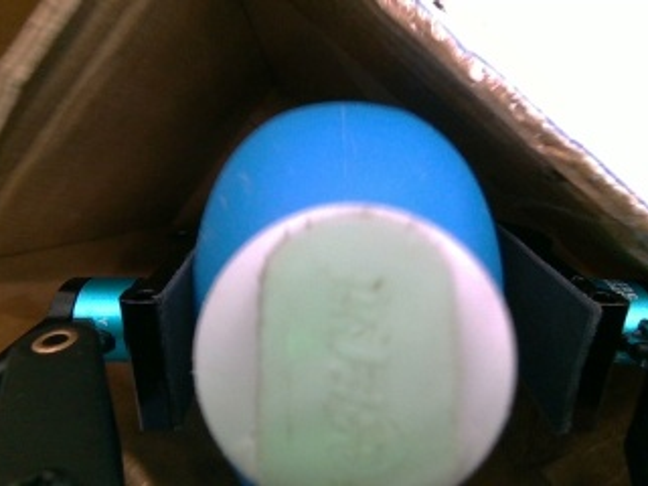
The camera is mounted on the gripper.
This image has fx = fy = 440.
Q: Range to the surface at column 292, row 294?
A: Approximately 0.063 meters.
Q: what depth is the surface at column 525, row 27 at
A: Approximately 0.220 meters.
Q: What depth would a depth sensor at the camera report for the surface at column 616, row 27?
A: Approximately 0.219 meters.
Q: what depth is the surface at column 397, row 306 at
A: Approximately 0.063 meters.
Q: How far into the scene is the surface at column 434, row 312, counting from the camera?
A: Approximately 0.063 meters.
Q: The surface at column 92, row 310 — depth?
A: Approximately 0.081 meters.
